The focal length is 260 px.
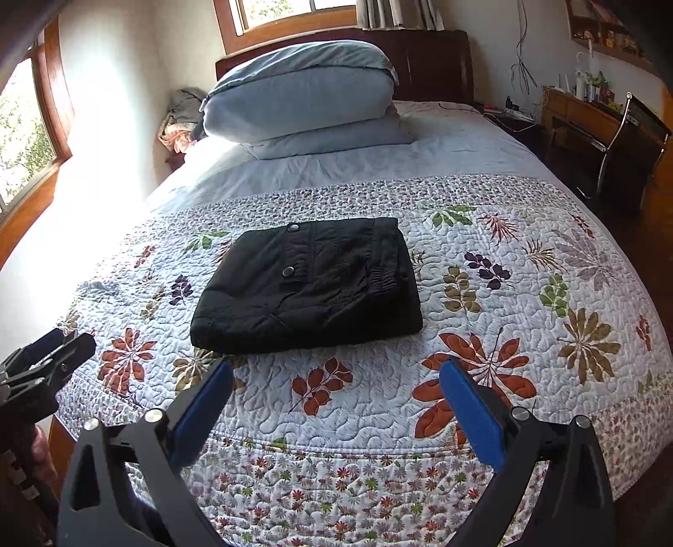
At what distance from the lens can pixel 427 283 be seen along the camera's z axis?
402 millimetres

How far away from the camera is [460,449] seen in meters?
0.233

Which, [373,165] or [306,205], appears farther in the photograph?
[373,165]

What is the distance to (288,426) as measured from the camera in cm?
29.0

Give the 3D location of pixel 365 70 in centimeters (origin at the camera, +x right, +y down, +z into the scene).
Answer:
(10.3, -76.5, 67.4)

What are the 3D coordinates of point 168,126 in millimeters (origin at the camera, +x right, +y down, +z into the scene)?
(-1264, -1216, 1366)

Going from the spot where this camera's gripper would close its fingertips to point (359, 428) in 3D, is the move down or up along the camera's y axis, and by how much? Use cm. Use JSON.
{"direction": "down", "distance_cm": 13.2}

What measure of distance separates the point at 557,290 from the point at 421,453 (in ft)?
1.152

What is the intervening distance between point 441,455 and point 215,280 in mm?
405

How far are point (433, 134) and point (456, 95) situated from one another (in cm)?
95.6

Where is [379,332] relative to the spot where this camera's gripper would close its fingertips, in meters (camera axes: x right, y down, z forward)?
(0.055, 0.022, 0.204)

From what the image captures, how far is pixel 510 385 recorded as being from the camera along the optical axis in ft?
0.862

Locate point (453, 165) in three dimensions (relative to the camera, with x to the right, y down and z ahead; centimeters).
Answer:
(35.5, -37.1, 67.0)

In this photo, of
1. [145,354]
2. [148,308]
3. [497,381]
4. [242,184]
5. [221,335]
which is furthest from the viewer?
[242,184]

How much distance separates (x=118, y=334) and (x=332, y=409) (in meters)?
0.501

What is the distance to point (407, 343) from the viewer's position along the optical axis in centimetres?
34.1

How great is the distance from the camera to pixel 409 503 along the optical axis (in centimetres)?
20.6

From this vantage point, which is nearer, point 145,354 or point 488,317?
point 488,317

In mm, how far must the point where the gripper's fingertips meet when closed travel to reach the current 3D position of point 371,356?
224

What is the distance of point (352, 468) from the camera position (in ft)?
0.807

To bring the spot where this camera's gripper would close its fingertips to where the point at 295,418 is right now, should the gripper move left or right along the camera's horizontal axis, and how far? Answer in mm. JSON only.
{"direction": "left", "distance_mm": 53}

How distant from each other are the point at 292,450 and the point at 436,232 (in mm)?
450

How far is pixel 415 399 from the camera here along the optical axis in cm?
28.7

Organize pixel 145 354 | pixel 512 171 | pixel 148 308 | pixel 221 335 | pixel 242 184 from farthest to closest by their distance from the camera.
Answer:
pixel 242 184
pixel 512 171
pixel 148 308
pixel 145 354
pixel 221 335

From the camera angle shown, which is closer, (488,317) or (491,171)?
(488,317)

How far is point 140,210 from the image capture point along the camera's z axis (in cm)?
87.9

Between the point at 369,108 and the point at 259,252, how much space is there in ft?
2.269
